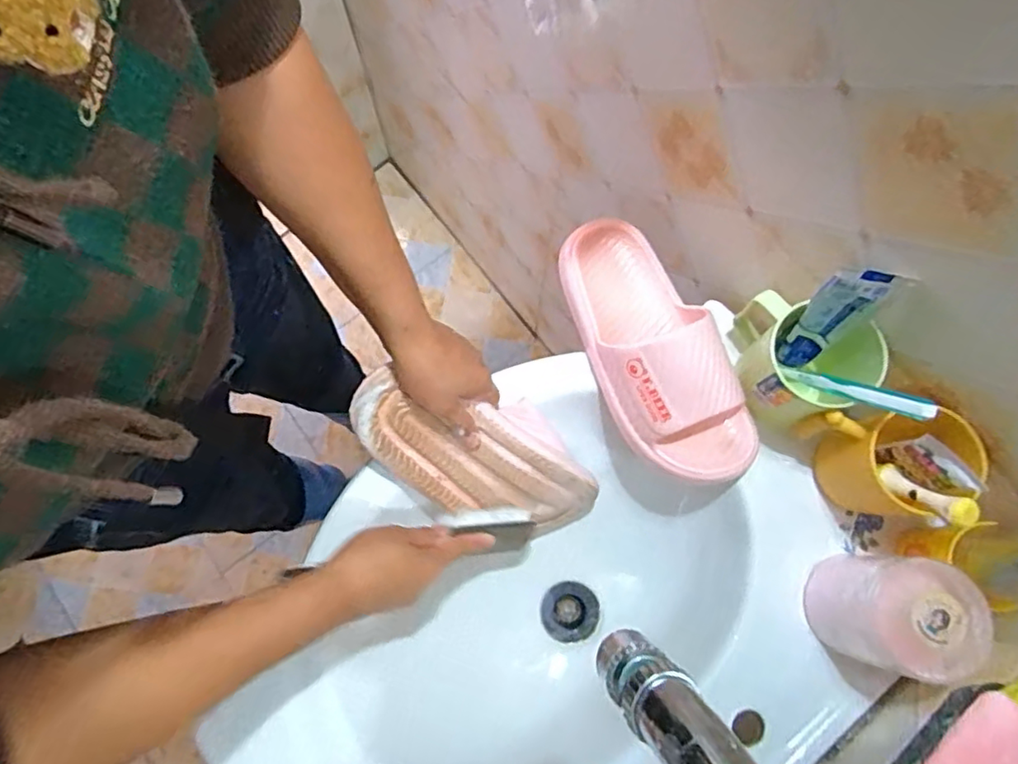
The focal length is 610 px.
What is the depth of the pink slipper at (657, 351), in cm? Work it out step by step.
Opposite edges: (602, 219), (708, 483)
True span parallel to the image plane ≈ 24.9 cm
Span in pixels = √((708 - 602)² + (483 - 219)²) = 284 px
Distance from the camera = focal length · true span / span in pixels = 610 · 24.9 / 284 = 53.5 cm
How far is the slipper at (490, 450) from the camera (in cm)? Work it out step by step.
Opposite edges: (350, 413), (594, 504)
True span parallel to the image plane ≈ 24.0 cm
Span in pixels = √((594 - 350)² + (504 - 413)²) = 260 px
Distance from the camera = focal length · true span / span in pixels = 610 · 24.0 / 260 = 56.3 cm
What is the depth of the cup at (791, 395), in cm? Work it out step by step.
Opposite edges: (734, 365), (889, 364)
True span parallel to the image plane ≈ 12.9 cm
Span in pixels = √((889 - 734)² + (365 - 364)²) = 155 px
Distance from the camera = focal length · true span / span in pixels = 610 · 12.9 / 155 = 50.8 cm
